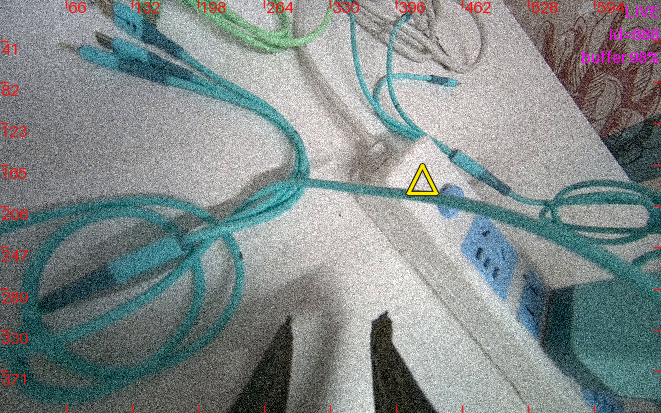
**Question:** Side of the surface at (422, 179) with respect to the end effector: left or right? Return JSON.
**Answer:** {"estimate": "right"}

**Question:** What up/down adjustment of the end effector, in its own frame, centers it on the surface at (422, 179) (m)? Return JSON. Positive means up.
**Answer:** {"up_m": 0.043}

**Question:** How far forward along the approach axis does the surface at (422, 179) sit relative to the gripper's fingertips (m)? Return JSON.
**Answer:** {"estimate_m": 0.051}

